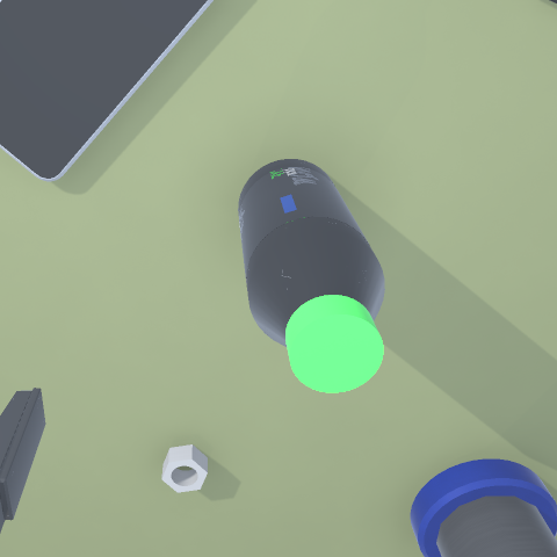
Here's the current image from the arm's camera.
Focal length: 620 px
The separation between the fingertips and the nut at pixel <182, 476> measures 28.9cm.
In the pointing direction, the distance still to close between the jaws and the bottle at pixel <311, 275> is 8.6cm.
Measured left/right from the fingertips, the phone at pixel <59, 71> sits 8.7cm to the left.
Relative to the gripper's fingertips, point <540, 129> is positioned 14.4cm to the right, 1.2cm up and 19.9cm forward.
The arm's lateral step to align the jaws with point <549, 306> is 17.3cm to the right.
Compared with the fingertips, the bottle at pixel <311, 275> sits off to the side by 1.6cm to the right.
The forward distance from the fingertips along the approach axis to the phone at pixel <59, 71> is 19.4cm.
